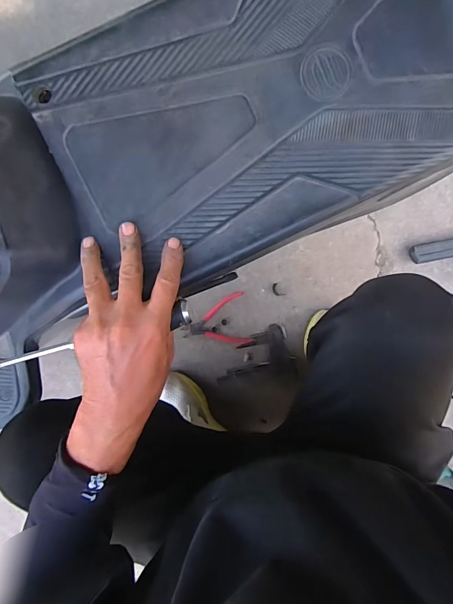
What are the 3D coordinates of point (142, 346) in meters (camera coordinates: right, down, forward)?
(-0.070, 0.037, 0.299)

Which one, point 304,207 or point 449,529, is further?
point 304,207

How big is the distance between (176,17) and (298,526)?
16.93 inches

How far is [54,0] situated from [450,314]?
2.780ft

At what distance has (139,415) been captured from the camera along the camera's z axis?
0.310 m

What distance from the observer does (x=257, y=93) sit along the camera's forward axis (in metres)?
0.344

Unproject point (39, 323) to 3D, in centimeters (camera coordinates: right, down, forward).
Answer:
(-21.3, 2.5, 41.3)

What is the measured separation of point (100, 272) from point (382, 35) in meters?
0.340

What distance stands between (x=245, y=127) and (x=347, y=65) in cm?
11.2

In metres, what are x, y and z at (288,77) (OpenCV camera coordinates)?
(0.058, -0.210, 0.343)

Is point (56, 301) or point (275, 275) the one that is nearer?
point (56, 301)

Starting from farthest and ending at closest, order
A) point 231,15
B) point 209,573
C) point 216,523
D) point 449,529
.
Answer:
point 231,15, point 216,523, point 209,573, point 449,529

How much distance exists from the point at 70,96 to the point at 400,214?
0.632 m

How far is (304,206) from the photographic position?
0.349 meters

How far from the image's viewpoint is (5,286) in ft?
1.094

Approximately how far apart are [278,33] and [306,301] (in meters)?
0.492

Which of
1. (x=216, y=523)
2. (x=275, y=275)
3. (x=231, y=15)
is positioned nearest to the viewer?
(x=216, y=523)

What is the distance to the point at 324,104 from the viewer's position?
347 millimetres

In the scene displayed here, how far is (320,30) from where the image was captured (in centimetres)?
33.9

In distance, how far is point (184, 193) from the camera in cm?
34.8

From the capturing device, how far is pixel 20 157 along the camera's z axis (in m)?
0.334

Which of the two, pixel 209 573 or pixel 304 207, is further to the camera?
pixel 304 207

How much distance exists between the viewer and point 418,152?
35.5 cm
